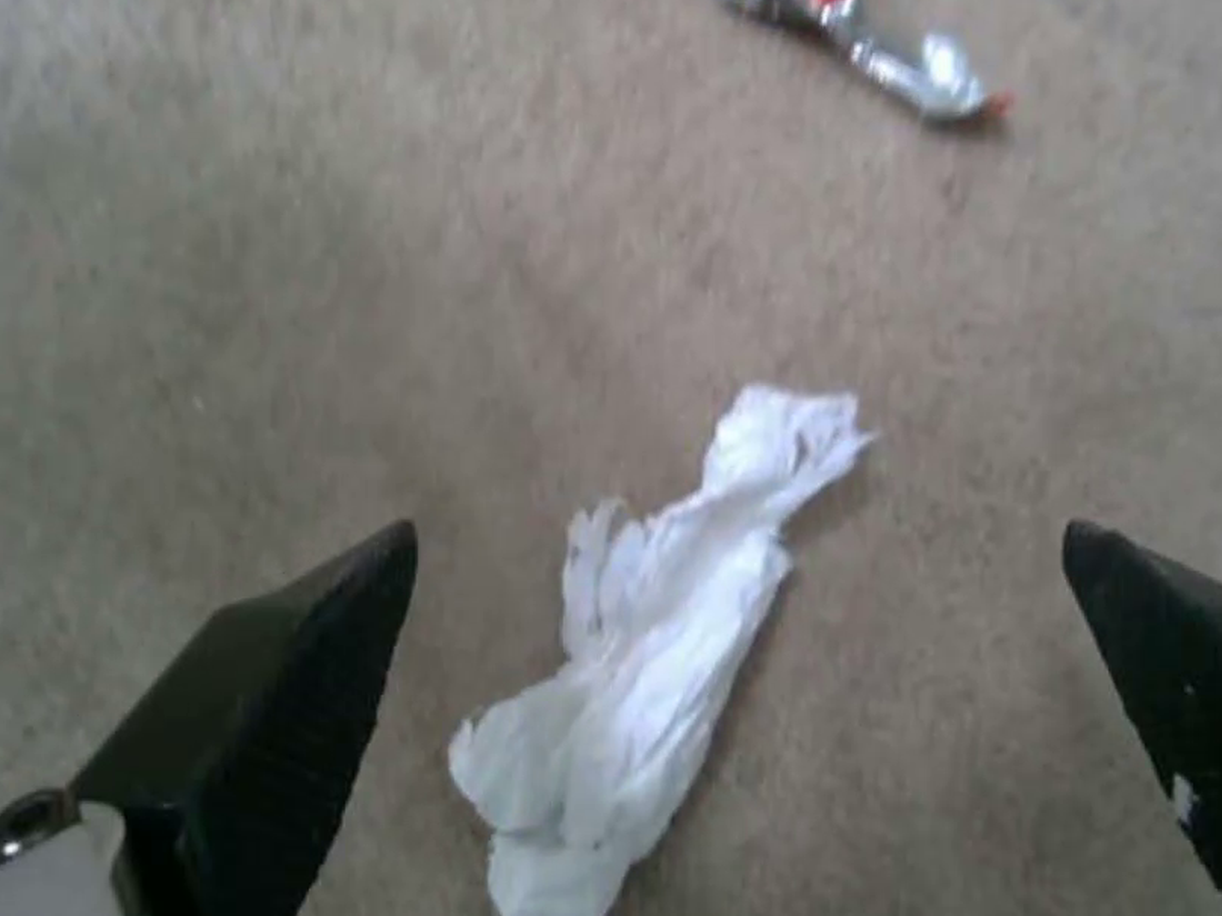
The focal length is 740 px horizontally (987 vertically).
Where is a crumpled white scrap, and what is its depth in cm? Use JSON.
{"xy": [642, 674], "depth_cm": 16.1}
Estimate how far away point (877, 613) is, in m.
0.183
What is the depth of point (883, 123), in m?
0.228
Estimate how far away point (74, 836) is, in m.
0.066
